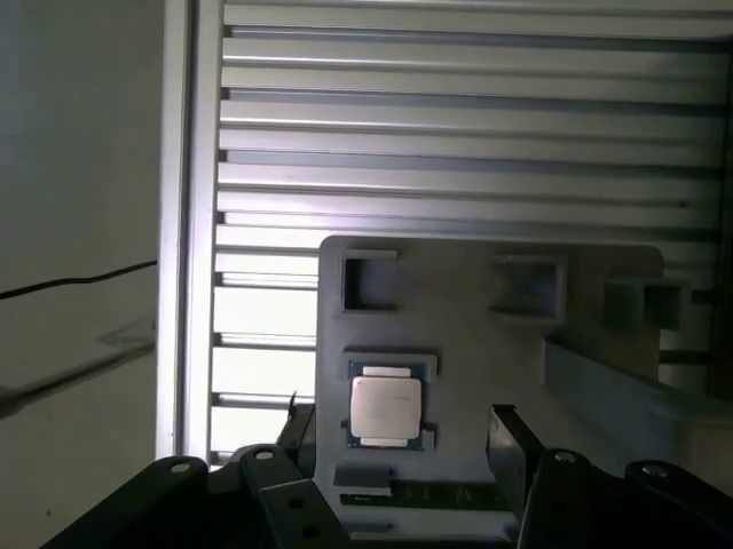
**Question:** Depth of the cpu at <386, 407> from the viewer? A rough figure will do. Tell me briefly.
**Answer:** I'd estimate 273 mm.

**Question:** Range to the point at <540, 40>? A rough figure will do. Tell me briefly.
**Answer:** That's 285 mm.

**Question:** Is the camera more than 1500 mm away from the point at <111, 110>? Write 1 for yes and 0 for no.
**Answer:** 0

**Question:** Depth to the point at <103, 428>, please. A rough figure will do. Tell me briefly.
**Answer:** It's 1151 mm away.

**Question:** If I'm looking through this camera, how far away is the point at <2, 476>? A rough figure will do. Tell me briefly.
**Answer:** That's 1166 mm.

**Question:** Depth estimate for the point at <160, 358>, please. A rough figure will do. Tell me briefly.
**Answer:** Somewhere near 294 mm.

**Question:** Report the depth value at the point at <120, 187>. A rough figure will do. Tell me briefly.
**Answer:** Approximately 1135 mm.

